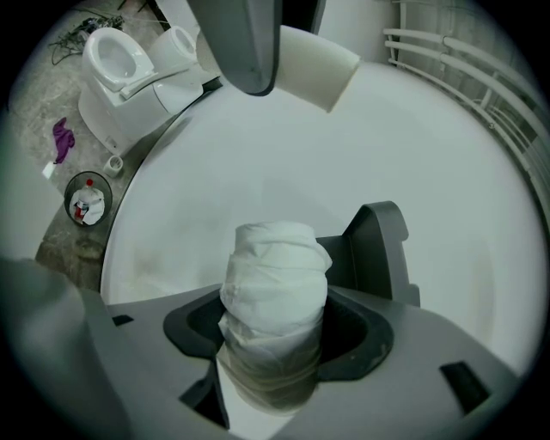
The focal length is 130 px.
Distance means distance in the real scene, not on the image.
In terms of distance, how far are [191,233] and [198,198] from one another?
7.6cm

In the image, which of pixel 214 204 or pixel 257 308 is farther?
pixel 214 204

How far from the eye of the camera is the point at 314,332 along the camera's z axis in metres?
0.062

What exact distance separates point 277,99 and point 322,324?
0.610m

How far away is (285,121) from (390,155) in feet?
0.844

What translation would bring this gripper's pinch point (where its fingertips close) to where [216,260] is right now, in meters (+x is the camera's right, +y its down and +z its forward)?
(-0.083, 0.009, 0.076)

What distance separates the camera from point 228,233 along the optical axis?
195 millimetres

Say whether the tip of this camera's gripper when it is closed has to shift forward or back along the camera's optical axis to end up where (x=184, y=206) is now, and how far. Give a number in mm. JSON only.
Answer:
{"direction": "forward", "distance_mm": 140}

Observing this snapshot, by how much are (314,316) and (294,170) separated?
20.8 centimetres

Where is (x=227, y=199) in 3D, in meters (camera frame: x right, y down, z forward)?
(-0.088, -0.037, 0.222)

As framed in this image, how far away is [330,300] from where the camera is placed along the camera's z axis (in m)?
0.066

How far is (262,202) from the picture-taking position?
20.2 cm

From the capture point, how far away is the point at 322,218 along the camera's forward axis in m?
0.173

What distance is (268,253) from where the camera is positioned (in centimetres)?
6.5

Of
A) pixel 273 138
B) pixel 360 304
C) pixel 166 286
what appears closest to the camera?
pixel 360 304

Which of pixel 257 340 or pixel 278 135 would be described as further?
pixel 278 135

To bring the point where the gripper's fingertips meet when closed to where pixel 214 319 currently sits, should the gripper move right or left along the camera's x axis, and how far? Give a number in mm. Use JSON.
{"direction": "left", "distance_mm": 28}

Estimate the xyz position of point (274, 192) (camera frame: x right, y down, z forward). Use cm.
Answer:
(-0.3, -4.4, 20.5)

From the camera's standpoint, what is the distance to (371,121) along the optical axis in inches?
9.13

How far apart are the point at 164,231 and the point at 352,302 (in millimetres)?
341

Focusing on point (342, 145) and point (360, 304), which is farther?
point (342, 145)

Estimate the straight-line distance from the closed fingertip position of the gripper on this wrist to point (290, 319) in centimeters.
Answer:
5.2

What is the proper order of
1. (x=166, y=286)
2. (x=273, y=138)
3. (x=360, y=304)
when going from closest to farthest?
(x=360, y=304)
(x=166, y=286)
(x=273, y=138)

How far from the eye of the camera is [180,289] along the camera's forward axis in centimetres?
18.0

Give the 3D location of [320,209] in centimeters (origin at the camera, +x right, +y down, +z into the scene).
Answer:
(6.2, -1.6, 17.8)

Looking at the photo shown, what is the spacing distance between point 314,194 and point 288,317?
168mm

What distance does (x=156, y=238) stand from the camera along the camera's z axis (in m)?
0.236
